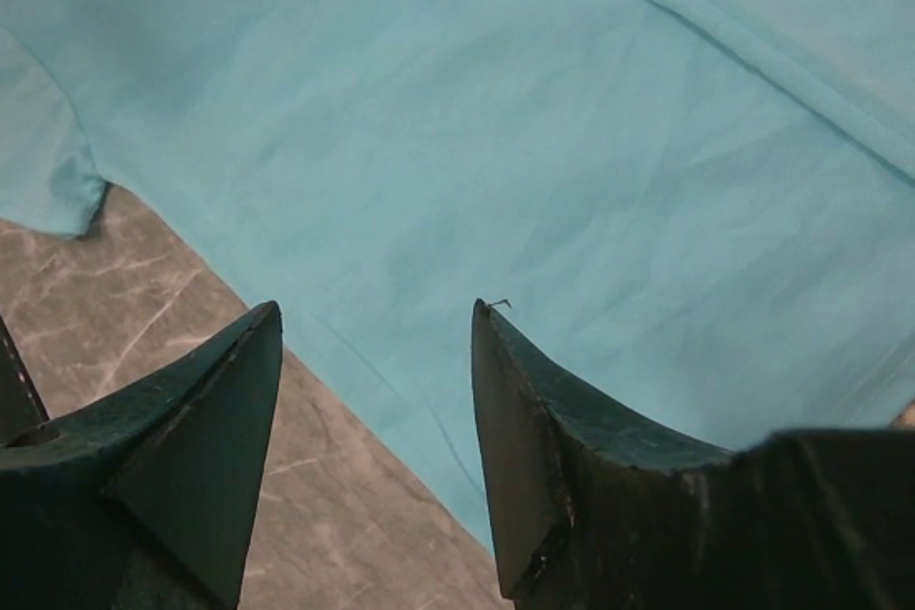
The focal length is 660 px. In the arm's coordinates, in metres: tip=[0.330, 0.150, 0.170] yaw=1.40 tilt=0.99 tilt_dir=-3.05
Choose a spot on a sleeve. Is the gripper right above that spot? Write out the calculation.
Sleeve: pixel (2, 143)
Spot straight below the gripper: (517, 302)
Gap right in the picture ≈ -0.327 m
Gap up in the picture ≈ 0.096 m
Picture right, in the arm's axes = (cos(yaw), sin(yaw)) = (cos(1.40), sin(1.40)) = (0.170, 0.985)
Picture up, in the arm's axes = (-sin(yaw), cos(yaw)) = (-0.985, 0.170)
Move = gap right * picture right + gap up * picture up = -0.327 * (0.170, 0.985) + 0.096 * (-0.985, 0.170) = (-0.150, -0.306) m
Goal = tip + move = (0.330, 0.150) + (-0.150, -0.306) = (0.180, -0.156) m
Distance to move = sqrt((-0.150)^2 + (-0.306)^2) = 0.341 m
Lined up (within 0.02 m)? 0.341 >= 0.02, so no
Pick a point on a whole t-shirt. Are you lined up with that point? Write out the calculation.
Whole t-shirt: pixel (592, 85)
Spot straight below the gripper: (517, 302)
Gap right in the picture ≈ 0.034 m
Gap up in the picture ≈ 0.095 m
Picture right, in the arm's axes = (cos(yaw), sin(yaw)) = (cos(1.40), sin(1.40)) = (0.170, 0.985)
Picture up, in the arm's axes = (-sin(yaw), cos(yaw)) = (-0.985, 0.170)
Move = gap right * picture right + gap up * picture up = 0.034 * (0.170, 0.985) + 0.095 * (-0.985, 0.170) = (-0.088, 0.050) m
Goal = tip + move = (0.330, 0.150) + (-0.088, 0.050) = (0.242, 0.200) m
Distance to move = sqrt((-0.088)^2 + 0.050^2) = 0.101 m
Lined up (within 0.02 m)? 0.101 >= 0.02, so no
